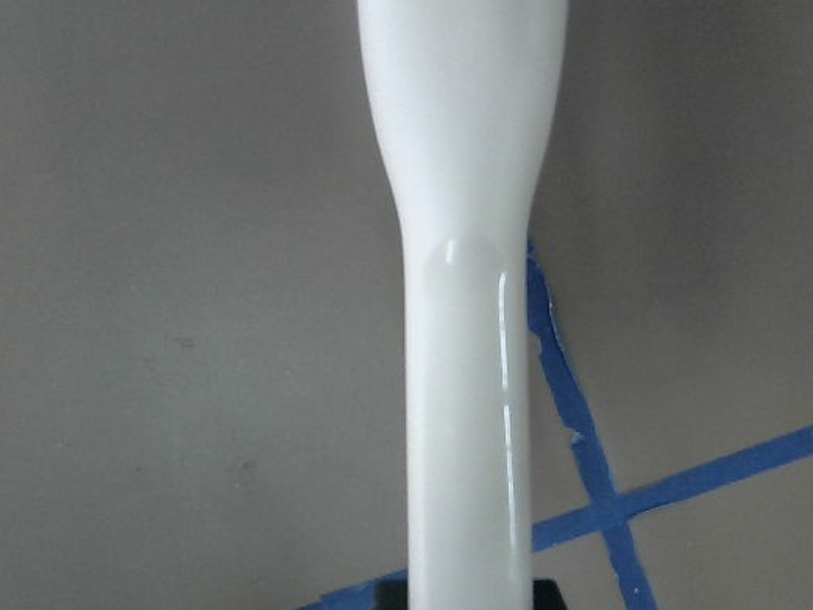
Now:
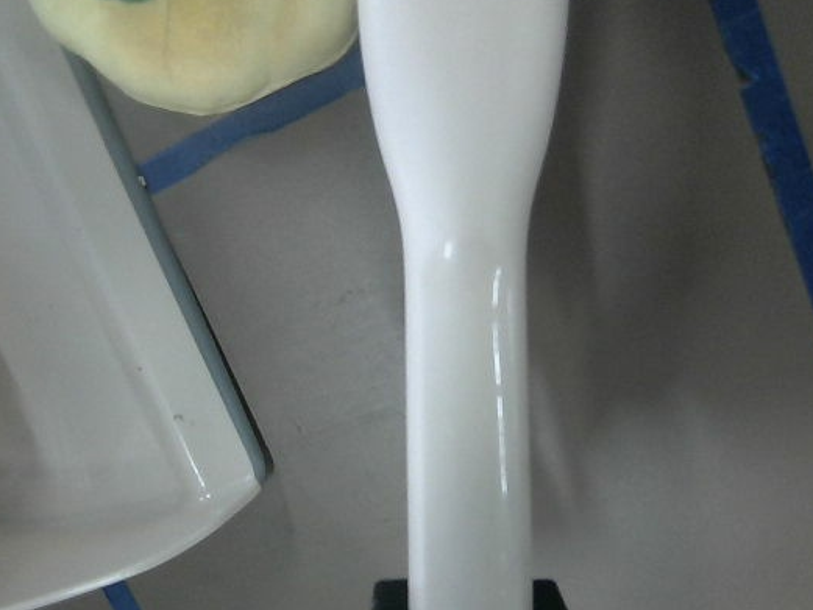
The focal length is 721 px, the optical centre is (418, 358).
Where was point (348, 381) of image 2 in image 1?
out of view
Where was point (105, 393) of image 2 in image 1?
out of view
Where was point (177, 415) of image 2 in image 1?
out of view
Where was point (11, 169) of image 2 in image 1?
out of view
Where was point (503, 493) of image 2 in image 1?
moved
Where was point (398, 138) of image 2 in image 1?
moved
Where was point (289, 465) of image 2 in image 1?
out of view
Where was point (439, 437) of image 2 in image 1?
moved
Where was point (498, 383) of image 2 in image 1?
moved
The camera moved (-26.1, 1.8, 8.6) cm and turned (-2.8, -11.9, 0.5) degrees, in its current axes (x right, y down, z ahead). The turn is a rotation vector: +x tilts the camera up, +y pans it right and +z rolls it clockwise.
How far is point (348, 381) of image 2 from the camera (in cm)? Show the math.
Same point in image 1: out of view, so can't triangulate
Depth by eye: about 21.4 cm
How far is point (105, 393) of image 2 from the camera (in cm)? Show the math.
Same point in image 1: out of view, so can't triangulate
Depth by eye: about 23.0 cm
